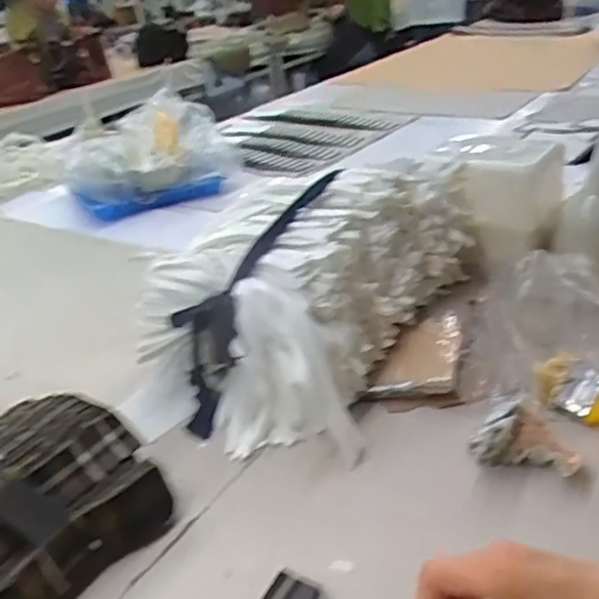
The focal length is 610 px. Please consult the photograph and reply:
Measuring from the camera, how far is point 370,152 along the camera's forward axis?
148.7 cm

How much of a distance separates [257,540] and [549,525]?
222 mm

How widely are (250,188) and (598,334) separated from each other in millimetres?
842

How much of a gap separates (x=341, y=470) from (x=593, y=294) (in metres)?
0.297

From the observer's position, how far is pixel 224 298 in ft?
1.994

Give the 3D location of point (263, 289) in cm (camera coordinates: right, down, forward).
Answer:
(-3.5, -0.9, 58.3)

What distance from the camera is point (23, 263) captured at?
102.7cm

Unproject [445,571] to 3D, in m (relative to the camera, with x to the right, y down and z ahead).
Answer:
(0.082, 0.152, 0.342)

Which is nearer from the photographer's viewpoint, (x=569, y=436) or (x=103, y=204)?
(x=569, y=436)

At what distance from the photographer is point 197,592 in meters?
0.441

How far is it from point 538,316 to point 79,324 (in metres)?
0.509

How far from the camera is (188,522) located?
1.652 ft

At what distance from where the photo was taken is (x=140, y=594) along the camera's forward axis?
0.453 m

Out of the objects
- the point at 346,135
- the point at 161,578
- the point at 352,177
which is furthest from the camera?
the point at 346,135

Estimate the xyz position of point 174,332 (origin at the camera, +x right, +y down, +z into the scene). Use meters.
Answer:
(-0.125, 0.034, 0.617)

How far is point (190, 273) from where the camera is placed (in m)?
0.636

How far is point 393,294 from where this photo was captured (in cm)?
64.5

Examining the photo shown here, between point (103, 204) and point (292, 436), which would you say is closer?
point (292, 436)

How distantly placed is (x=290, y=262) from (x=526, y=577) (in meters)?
0.356

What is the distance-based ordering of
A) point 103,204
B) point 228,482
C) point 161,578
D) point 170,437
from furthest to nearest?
point 103,204, point 170,437, point 228,482, point 161,578

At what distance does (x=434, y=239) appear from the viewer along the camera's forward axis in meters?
0.678

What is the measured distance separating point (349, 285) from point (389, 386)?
0.105 meters

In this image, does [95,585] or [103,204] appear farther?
[103,204]
